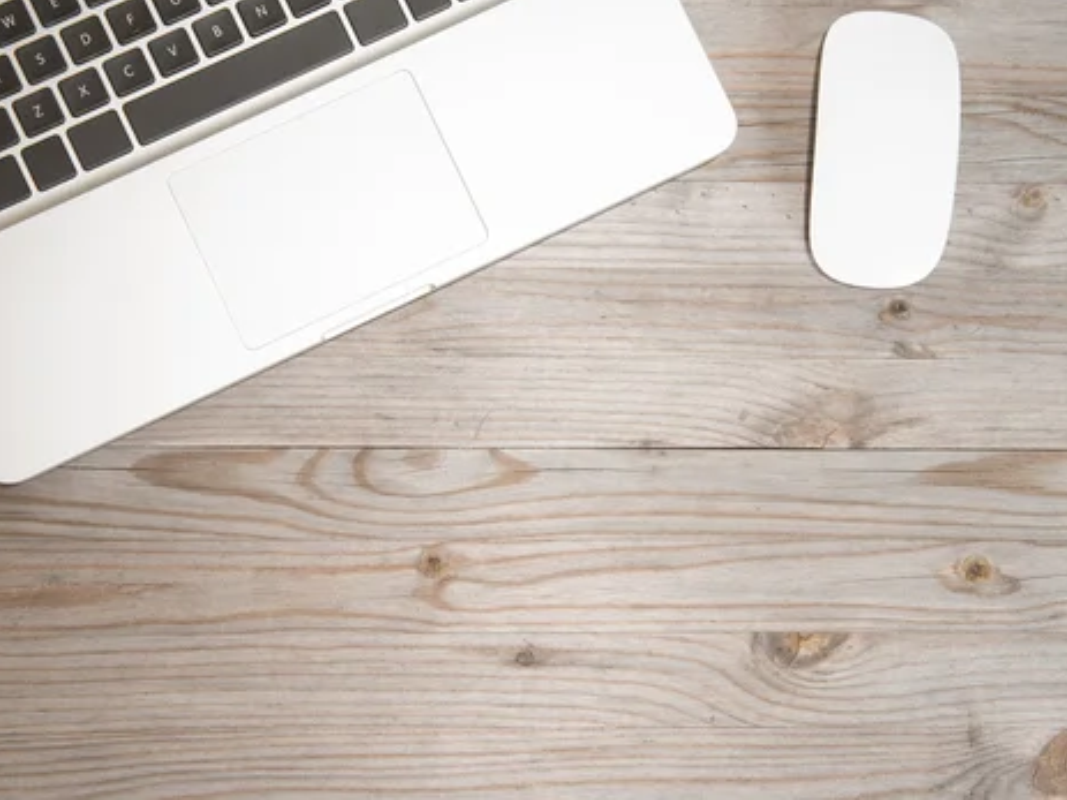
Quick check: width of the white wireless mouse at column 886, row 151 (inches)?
about 2.3 inches
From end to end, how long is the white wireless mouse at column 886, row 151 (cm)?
about 11.4 centimetres
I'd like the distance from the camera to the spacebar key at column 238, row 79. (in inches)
about 34.2 inches
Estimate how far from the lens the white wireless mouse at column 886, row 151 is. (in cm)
about 91.2 centimetres
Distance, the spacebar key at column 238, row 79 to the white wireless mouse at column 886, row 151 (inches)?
about 10.5 inches
